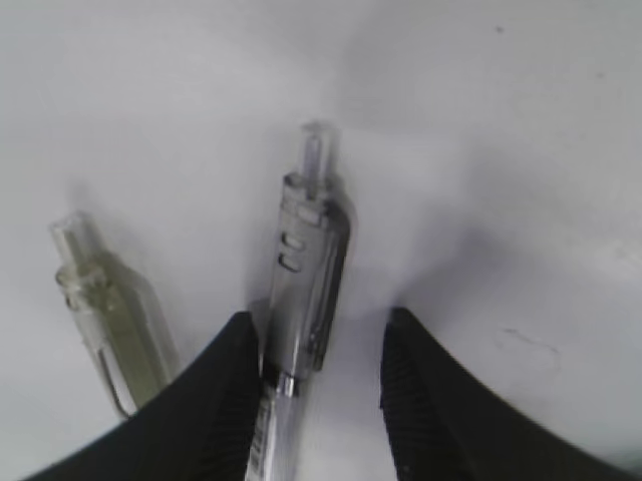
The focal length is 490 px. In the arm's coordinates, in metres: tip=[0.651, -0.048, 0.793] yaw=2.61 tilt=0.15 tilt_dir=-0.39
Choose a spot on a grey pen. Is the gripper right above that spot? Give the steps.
Grey pen: at (305, 263)
Where the gripper would land: (318, 324)
Offset right in the image ≈ -0.002 m
Offset up in the image ≈ 0.022 m
Image right, in the arm's axes = (cos(yaw), sin(yaw)) = (cos(2.61), sin(2.61)) = (-0.862, 0.507)
Image up, in the arm's axes = (-sin(yaw), cos(yaw)) = (-0.507, -0.862)
Move = offset right × image right + offset up × image up = -0.002 × (-0.862, 0.507) + 0.022 × (-0.507, -0.862) = (-0.009, -0.020) m
Goal = tip + move = (0.651, -0.048) + (-0.009, -0.020) = (0.642, -0.068) m
Length of the move = √((-0.009)² + (-0.020)²) = 0.022 m
Lined up (within 0.02 m)? 0.022 ≥ 0.02, so no
